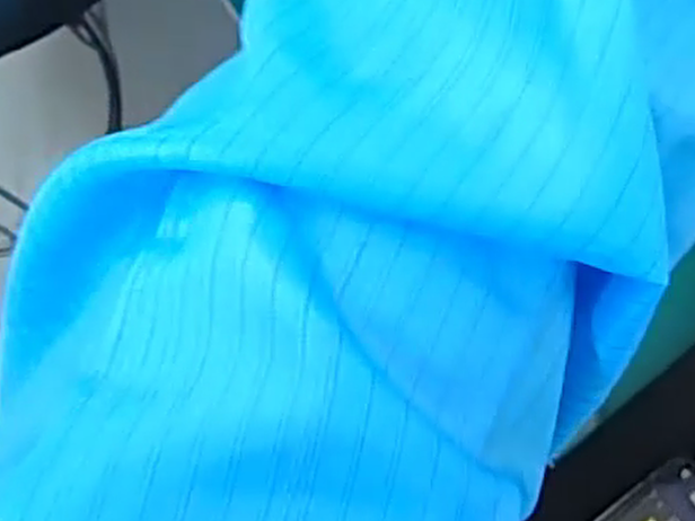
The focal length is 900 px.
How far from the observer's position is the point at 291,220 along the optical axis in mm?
145

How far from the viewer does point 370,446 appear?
12.9 centimetres

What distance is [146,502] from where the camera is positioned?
132 mm

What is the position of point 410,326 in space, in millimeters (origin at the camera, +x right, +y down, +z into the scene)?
(10, 11, 142)

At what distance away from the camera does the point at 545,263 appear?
15.0 cm

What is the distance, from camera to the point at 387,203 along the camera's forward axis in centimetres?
14.6

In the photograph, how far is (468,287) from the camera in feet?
0.475

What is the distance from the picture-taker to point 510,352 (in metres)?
0.148

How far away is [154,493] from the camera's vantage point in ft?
0.436

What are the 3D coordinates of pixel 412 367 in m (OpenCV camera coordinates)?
(0.011, 0.017, 0.140)

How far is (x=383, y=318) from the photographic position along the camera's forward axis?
14.1 centimetres
